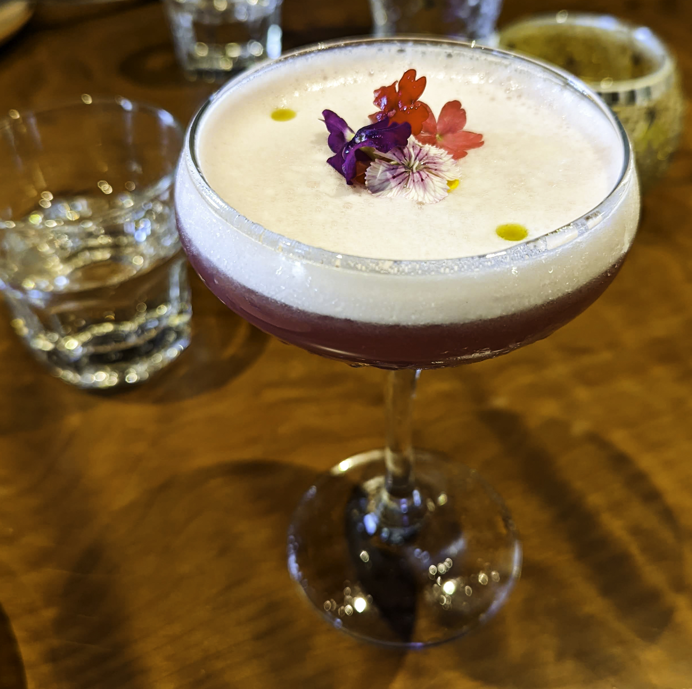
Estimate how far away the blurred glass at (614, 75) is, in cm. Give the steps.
Edges: (513, 22), (664, 171)
True size ≈ 8.3 cm
Apparent size = √((664 - 513)² + (171 - 22)²) = 212 px
Focal length ≈ 750 px
Distance from the camera = focal length · true size / apparent size = 750 · 8.3 / 212 = 29.4 cm
